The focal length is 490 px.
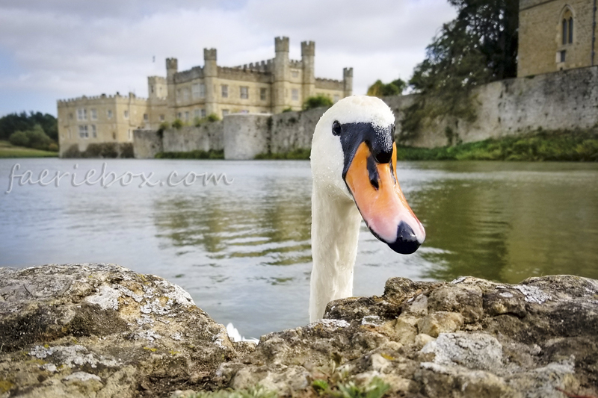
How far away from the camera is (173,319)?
5.38 feet

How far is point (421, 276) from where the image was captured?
4.88 metres

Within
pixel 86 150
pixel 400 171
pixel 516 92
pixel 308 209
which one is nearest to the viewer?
pixel 308 209

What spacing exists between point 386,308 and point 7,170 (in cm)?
3061

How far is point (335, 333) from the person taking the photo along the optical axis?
1.33 meters

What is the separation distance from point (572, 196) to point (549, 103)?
14.6 m

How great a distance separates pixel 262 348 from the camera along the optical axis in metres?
1.25

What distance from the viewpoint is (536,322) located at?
1206mm

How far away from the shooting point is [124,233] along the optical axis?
732 centimetres

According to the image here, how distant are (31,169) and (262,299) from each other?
28.9 meters

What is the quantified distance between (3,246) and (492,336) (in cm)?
694

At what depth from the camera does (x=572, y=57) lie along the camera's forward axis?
25.1 m

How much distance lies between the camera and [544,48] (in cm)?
2586

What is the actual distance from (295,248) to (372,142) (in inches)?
174

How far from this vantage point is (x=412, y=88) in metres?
30.8

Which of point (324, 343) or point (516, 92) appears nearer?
point (324, 343)

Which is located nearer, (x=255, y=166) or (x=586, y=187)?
(x=586, y=187)

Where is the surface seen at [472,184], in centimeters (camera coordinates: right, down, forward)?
(438, -36, 1223)

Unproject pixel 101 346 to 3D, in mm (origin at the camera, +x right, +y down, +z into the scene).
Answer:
(-552, 413, 1356)

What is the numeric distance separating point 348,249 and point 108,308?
4.20ft

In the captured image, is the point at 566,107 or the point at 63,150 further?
the point at 63,150

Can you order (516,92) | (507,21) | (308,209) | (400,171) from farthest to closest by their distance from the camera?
(507,21)
(516,92)
(400,171)
(308,209)

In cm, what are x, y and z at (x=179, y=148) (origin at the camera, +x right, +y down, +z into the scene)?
(-1159, -494, 4725)
